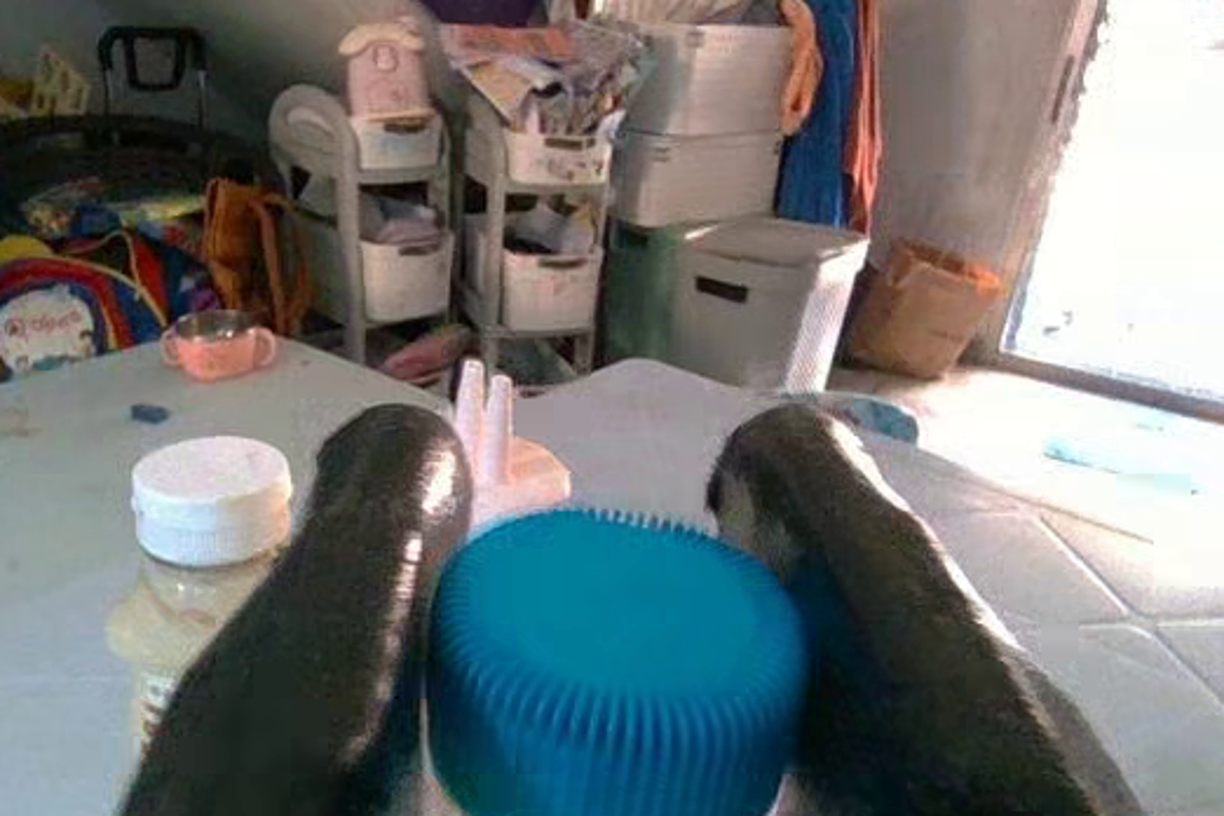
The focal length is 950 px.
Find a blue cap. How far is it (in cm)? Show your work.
Pixel: (615, 685)
Edges: (429, 667), (794, 728)
Size in the image = sqrt((794 - 429)**2 + (728 - 667)**2) = 370 px
Actual size ~ 2.8 cm
Distance = focal length * actual size / size in the image = 950 * 2.8 / 370 = 7.2 cm
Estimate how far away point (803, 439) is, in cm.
9.1
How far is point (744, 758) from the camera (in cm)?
6.7
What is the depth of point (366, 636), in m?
0.068
